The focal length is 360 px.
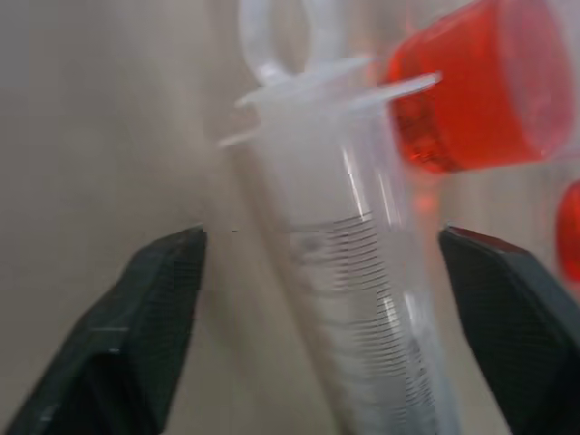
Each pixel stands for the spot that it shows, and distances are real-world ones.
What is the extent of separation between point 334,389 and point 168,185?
0.277 feet

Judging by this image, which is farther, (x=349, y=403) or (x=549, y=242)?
(x=549, y=242)

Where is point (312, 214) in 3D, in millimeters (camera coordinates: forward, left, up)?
(102, -6, 2)

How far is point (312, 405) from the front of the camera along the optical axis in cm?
11.8

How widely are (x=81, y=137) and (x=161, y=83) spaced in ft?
0.083

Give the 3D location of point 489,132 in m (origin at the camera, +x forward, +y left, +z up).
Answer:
(0.126, -0.071, 0.031)

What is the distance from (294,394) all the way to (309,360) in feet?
0.038

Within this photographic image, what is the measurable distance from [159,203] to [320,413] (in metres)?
0.087

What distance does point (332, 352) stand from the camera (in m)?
0.114

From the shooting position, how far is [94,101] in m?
0.084

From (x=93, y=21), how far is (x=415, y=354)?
0.128 meters

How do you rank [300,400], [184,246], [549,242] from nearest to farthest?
1. [184,246]
2. [300,400]
3. [549,242]

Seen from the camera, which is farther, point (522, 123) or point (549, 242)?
point (549, 242)

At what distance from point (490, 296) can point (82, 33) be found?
0.109 metres

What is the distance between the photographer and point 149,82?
9.2 centimetres

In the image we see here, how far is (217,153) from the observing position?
4.00 inches

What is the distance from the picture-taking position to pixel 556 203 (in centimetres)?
26.0

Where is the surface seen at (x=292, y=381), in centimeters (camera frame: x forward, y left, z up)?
(11.3, -0.1, -5.1)

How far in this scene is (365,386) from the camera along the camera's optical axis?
11.5cm

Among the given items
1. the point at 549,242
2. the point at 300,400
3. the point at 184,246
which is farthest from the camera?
the point at 549,242

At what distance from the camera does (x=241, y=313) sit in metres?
0.103

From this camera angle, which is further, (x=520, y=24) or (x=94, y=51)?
(x=520, y=24)

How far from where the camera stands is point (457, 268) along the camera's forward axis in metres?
0.089
